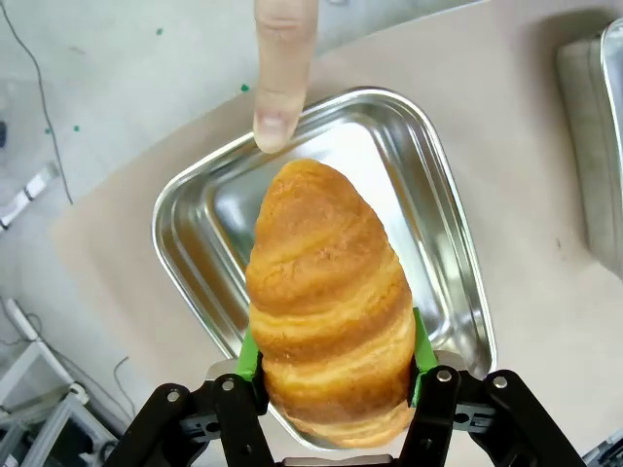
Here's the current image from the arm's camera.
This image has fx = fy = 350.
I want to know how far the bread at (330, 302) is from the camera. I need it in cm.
Its depth is about 10.3 cm.
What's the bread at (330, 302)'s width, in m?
I'd estimate 0.053 m.
